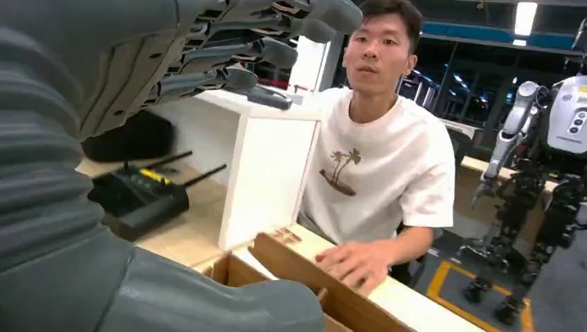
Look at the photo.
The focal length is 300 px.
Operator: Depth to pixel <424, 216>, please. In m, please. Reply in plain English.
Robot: In camera coordinates, pixel <424, 216> has a depth of 0.695 m.
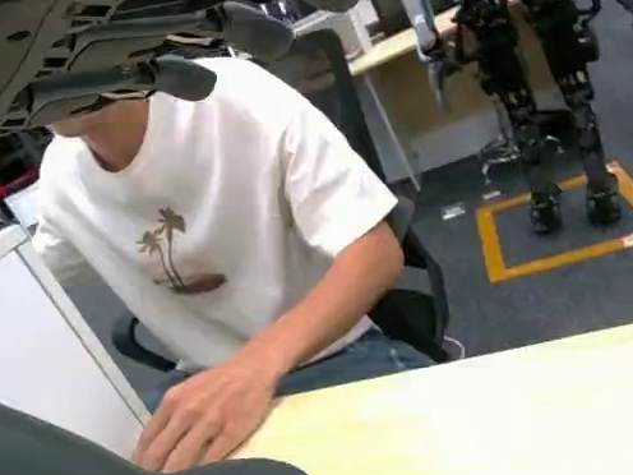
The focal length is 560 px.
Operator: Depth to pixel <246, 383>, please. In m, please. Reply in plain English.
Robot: In camera coordinates, pixel <246, 383> has a depth of 0.529 m.
